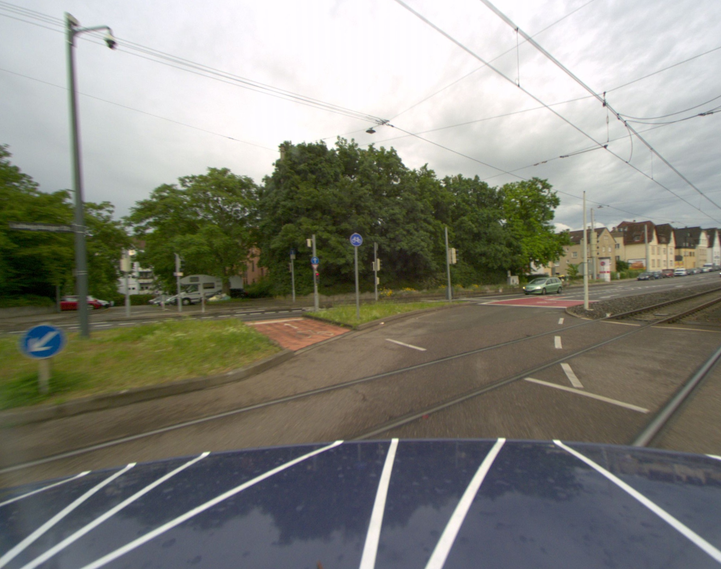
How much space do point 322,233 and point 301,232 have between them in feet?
5.13

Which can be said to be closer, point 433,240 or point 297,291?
point 297,291

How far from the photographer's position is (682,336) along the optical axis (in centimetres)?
678

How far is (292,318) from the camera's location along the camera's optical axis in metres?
14.4

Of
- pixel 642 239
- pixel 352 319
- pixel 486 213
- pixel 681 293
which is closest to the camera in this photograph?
pixel 352 319

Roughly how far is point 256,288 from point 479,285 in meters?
25.1

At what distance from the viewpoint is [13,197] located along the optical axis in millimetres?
18423

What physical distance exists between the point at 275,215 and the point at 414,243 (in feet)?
35.3

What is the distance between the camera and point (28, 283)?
2120 cm

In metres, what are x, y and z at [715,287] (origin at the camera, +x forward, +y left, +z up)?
(23.84, -30.61, -0.25)

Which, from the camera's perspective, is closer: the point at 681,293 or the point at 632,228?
the point at 681,293

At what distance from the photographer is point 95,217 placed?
125ft

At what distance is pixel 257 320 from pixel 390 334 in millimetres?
6972

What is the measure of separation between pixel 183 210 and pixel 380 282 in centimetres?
1760

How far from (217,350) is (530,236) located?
3969cm

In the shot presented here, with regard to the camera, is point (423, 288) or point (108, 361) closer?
point (108, 361)

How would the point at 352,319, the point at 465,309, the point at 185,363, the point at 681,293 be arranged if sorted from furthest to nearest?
the point at 681,293 > the point at 465,309 > the point at 352,319 > the point at 185,363

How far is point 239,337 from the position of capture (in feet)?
24.5

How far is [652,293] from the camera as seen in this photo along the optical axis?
60.2ft

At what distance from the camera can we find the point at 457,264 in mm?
31798

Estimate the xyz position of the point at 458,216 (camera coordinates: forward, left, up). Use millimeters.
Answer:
(31153, -10107, 6997)

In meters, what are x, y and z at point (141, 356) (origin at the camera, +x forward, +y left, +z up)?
(6.79, 4.27, -1.42)

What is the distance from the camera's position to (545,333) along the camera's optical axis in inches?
313
